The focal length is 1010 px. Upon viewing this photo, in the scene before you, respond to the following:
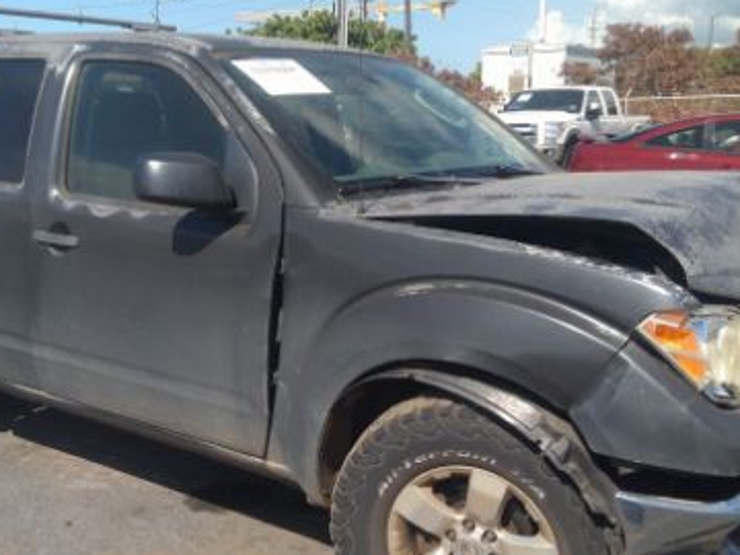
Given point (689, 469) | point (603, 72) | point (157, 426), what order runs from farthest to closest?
point (603, 72)
point (157, 426)
point (689, 469)

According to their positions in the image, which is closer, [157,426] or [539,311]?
[539,311]

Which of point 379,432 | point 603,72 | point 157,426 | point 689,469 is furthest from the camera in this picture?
point 603,72

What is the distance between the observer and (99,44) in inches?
145

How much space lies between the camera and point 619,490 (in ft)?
8.29

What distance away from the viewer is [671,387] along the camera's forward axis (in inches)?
95.1

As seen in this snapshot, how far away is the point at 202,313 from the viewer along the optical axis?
10.6 ft

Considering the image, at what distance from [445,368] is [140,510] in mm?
1819

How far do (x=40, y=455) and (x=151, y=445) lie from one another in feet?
1.66

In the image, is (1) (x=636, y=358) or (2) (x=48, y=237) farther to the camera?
(2) (x=48, y=237)

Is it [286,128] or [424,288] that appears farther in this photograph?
[286,128]

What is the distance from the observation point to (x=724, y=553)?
99.3 inches

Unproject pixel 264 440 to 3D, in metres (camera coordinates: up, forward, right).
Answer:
(-0.51, 3.17, -0.33)

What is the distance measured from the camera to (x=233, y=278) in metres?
3.15

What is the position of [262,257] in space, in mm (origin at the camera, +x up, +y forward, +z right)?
(60, 3098, -332)

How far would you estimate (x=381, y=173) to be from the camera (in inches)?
134

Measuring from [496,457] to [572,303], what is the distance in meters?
0.45

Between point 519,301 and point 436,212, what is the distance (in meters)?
0.42

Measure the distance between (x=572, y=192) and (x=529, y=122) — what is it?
55.7 ft

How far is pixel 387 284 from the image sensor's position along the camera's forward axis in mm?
2828

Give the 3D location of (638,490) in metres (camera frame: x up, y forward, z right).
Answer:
(-0.53, 2.53, 0.66)

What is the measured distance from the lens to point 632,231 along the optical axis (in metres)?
2.66

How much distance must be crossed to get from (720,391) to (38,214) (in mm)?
2443
